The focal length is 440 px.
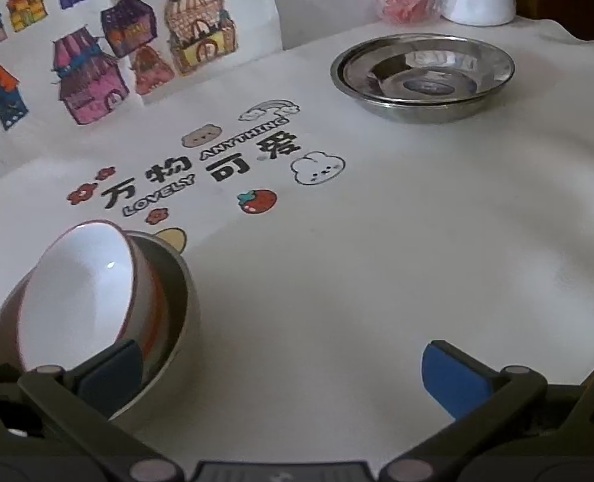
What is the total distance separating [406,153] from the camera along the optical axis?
0.326m

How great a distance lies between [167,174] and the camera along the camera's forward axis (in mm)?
367

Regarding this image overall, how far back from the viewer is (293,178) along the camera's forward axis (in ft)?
1.080

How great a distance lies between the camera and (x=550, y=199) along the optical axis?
10.32 inches

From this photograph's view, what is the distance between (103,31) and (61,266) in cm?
32.9

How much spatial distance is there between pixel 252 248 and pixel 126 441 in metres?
0.223

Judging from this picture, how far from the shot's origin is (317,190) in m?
0.314

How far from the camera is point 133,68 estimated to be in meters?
0.455

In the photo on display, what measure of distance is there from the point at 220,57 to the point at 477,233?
38.4cm

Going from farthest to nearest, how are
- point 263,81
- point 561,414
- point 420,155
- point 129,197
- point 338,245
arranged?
point 263,81
point 129,197
point 420,155
point 338,245
point 561,414

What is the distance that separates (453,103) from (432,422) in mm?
238

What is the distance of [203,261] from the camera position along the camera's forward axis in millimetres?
283

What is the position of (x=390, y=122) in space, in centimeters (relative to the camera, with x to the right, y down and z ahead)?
(8.1, -10.1, 36.2)

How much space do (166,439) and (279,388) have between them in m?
0.064

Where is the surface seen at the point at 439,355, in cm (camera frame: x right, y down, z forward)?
(3.9, 3.1, 11.3)

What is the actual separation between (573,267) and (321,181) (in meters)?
0.185

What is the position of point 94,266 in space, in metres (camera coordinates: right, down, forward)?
(-0.103, 0.013, 0.207)

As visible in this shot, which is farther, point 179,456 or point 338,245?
point 338,245

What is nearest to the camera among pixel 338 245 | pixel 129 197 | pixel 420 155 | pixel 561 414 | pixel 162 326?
pixel 561 414

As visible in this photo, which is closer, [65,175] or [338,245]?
[338,245]

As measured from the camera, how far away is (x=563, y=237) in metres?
0.237

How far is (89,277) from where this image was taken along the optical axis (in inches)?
8.16

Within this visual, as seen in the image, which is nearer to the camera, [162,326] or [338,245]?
[162,326]
